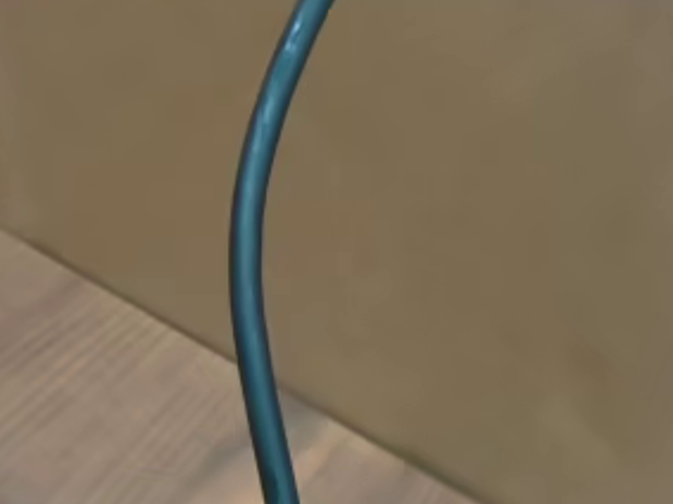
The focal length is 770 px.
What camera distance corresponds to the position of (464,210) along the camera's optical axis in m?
0.26

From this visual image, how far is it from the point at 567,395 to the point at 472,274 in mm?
58

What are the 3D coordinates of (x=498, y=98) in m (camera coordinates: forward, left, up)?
(0.228, -0.047, 0.045)

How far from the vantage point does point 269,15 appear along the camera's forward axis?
251mm

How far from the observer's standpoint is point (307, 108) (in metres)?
0.27

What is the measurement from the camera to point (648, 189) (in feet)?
0.72

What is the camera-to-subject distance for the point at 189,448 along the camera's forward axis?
12.64 inches

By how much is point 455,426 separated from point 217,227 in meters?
0.13

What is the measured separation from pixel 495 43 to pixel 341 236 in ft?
0.32

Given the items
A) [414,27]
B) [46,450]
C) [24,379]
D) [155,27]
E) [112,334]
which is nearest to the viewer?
[414,27]

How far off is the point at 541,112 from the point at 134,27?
5.97 inches

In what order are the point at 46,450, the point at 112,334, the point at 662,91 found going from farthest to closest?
the point at 112,334 > the point at 46,450 > the point at 662,91

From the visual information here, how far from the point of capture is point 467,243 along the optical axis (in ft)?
0.86

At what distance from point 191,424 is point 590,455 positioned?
0.16 m

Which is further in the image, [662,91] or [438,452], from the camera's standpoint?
[438,452]

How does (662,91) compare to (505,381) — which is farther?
(505,381)

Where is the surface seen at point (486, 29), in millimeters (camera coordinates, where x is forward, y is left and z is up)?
(218, -42, 62)

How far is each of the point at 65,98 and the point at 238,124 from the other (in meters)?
0.09

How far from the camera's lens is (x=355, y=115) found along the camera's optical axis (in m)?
0.26

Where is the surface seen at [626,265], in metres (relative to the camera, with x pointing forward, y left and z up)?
(0.238, -0.089, -0.004)

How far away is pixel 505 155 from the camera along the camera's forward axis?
237mm

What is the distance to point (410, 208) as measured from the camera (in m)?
0.27

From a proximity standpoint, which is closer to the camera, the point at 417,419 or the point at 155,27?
the point at 155,27
